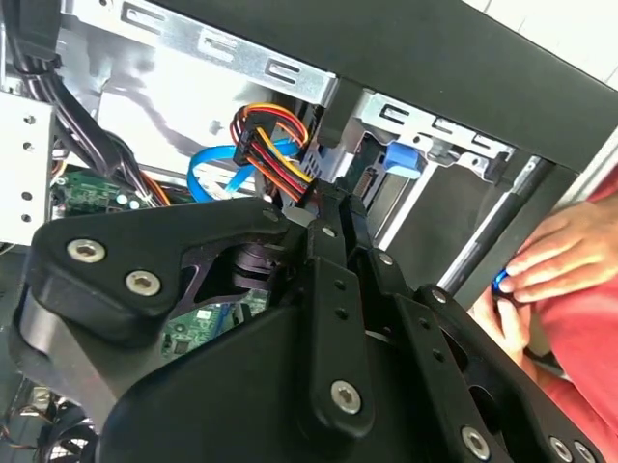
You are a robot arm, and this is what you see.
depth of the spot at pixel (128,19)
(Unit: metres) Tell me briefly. Looks like 0.111m.
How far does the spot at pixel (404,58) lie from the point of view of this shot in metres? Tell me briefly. Somewhere near 0.132m.
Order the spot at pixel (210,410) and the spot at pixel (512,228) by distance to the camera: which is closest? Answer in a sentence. It's the spot at pixel (210,410).
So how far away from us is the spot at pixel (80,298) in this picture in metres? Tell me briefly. Roughly 0.064m.
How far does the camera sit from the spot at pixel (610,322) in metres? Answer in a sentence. The depth is 0.595m.
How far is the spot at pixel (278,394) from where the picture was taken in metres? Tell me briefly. Approximately 0.066m.
